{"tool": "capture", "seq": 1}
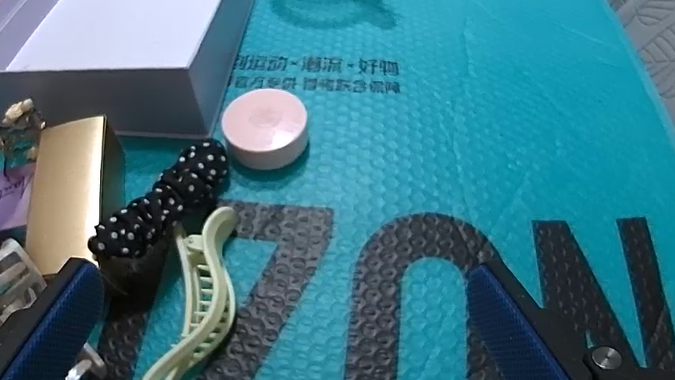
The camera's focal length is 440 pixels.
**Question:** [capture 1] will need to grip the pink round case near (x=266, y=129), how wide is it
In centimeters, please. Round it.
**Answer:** 5 centimeters

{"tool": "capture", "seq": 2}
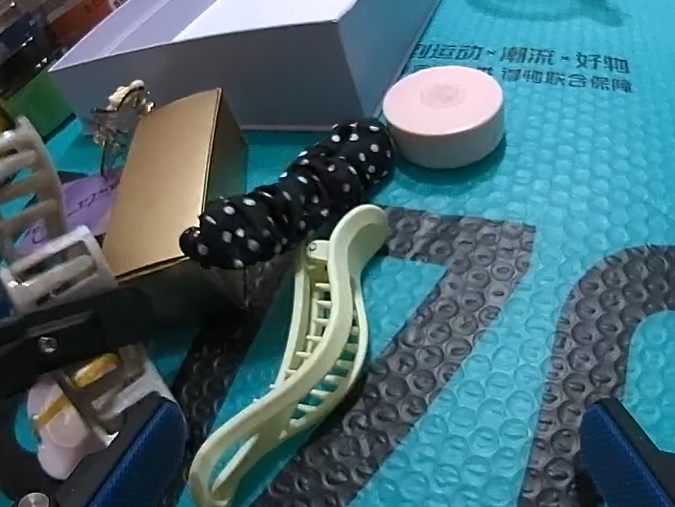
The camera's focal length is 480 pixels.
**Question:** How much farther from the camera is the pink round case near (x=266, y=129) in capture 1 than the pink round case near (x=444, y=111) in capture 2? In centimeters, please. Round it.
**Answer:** 7 centimeters

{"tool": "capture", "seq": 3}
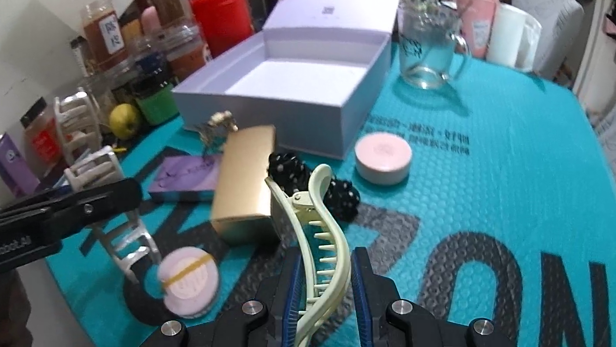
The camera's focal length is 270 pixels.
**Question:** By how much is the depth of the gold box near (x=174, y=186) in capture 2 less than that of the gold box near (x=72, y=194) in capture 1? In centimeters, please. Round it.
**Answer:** 4 centimeters

